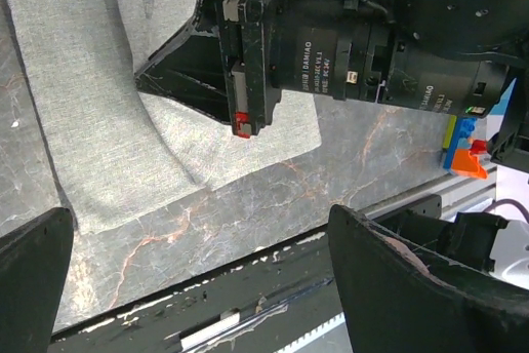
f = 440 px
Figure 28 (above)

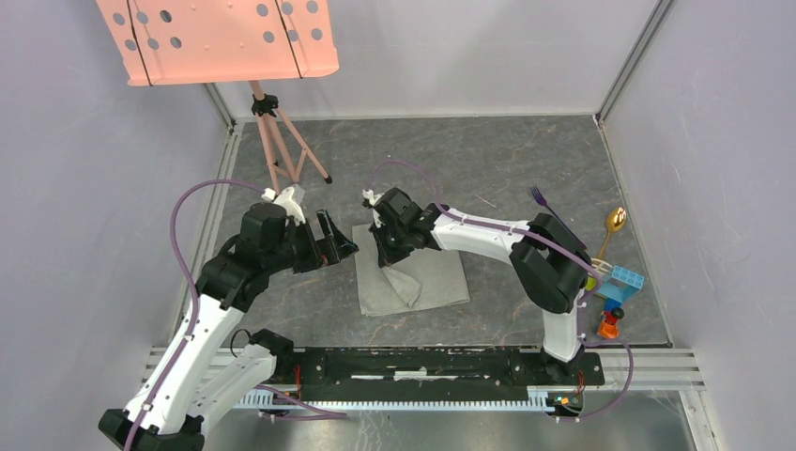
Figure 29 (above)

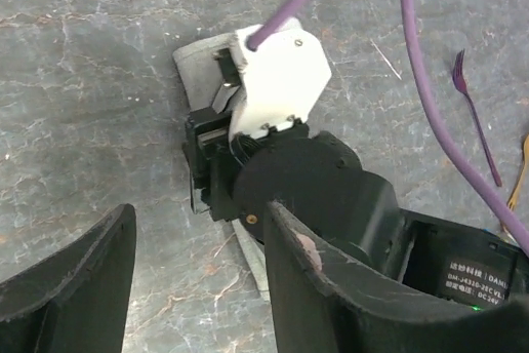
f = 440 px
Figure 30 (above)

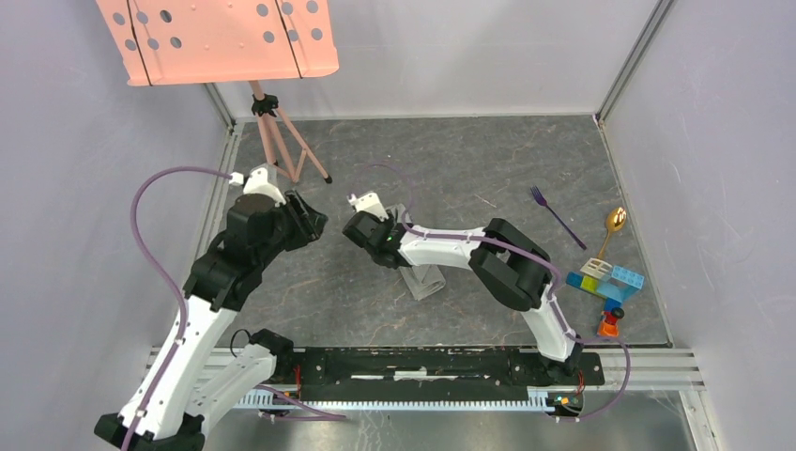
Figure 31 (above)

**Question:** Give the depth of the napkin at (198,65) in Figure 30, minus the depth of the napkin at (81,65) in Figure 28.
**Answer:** 8.9 centimetres

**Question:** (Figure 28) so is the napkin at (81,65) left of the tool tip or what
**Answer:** yes

